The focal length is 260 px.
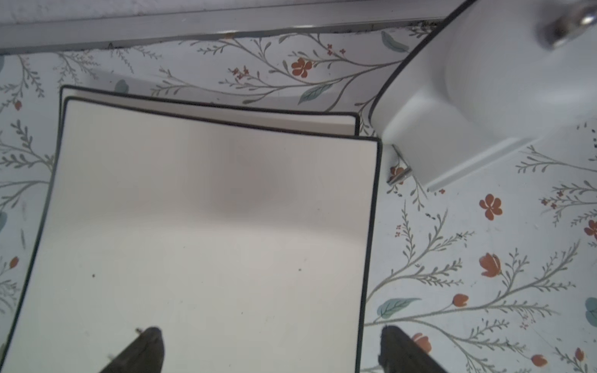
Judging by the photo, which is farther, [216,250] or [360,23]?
[360,23]

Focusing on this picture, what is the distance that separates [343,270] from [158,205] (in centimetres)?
13.7

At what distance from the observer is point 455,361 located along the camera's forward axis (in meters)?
0.172

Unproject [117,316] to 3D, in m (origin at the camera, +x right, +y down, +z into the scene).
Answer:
(-0.125, 0.084, 0.165)

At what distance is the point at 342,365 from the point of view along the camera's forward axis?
16.7 cm

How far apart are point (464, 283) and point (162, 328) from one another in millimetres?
206

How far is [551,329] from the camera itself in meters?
0.177

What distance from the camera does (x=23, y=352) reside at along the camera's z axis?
0.528 ft

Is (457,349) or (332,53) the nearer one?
(457,349)

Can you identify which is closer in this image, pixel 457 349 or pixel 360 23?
pixel 457 349

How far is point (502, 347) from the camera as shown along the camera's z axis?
17.4 centimetres

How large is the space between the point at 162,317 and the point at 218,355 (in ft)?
0.147

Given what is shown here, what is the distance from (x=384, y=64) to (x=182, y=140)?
0.542 ft

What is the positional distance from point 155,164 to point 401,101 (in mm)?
164

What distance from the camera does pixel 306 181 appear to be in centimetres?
18.2

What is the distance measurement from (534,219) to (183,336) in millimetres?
250

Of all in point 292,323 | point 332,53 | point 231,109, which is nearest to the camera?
point 292,323

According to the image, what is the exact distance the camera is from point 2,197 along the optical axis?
17.7 centimetres

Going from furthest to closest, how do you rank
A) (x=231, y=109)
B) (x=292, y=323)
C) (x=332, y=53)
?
(x=332, y=53) → (x=231, y=109) → (x=292, y=323)

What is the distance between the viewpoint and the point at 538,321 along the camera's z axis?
0.581 feet

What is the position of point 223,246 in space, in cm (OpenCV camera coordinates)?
(-5.3, 3.9, 17.3)

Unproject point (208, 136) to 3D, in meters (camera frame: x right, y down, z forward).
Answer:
(-0.067, -0.034, 0.184)

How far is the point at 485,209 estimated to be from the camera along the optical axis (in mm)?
186
